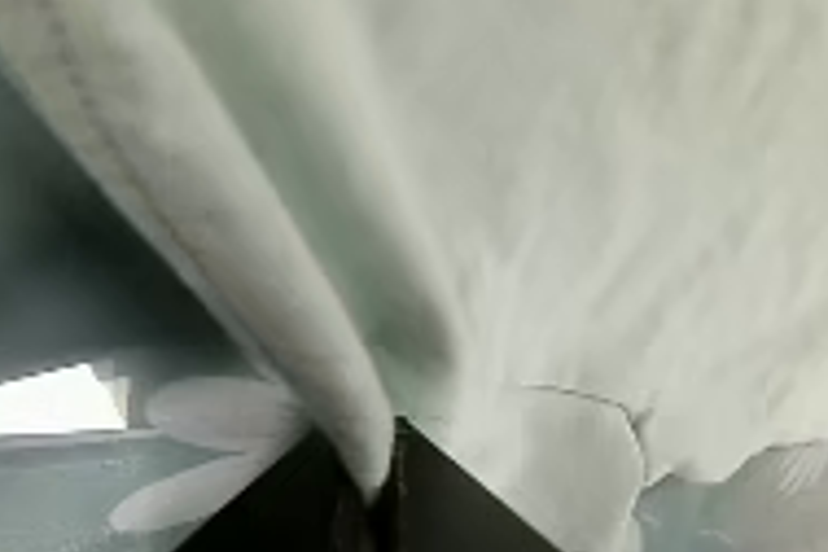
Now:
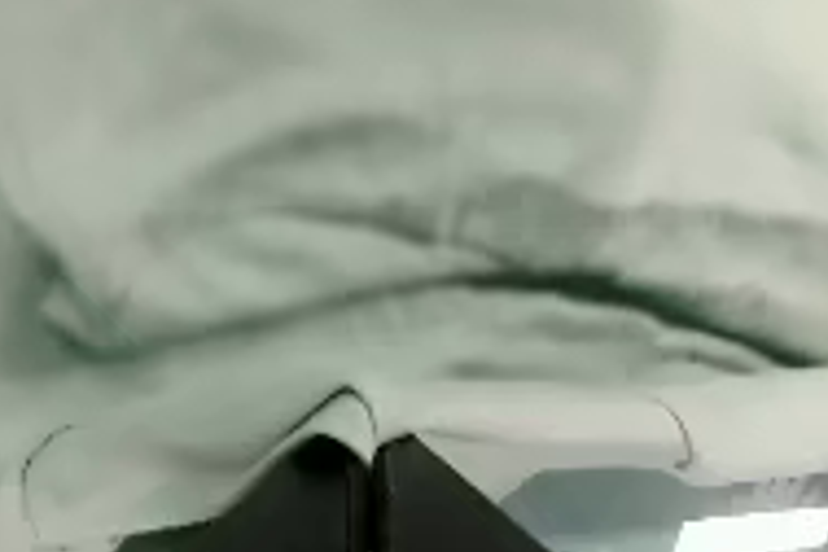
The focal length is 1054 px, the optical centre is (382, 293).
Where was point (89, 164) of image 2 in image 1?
out of view
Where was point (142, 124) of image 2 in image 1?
out of view
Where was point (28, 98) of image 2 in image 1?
out of view
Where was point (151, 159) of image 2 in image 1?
out of view
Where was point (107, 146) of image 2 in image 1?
out of view
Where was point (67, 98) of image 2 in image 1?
out of view
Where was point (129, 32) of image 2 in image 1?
out of view
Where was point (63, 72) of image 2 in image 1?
out of view
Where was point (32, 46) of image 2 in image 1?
out of view
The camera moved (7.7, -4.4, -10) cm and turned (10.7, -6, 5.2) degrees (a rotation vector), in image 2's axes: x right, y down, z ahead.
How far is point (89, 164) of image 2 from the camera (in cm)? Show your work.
Match in image 1: out of view, so can't triangulate
Estimated depth ≈ 24.4 cm
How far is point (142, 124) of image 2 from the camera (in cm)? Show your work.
Match in image 1: out of view, so can't triangulate
Estimated depth ≈ 24.8 cm
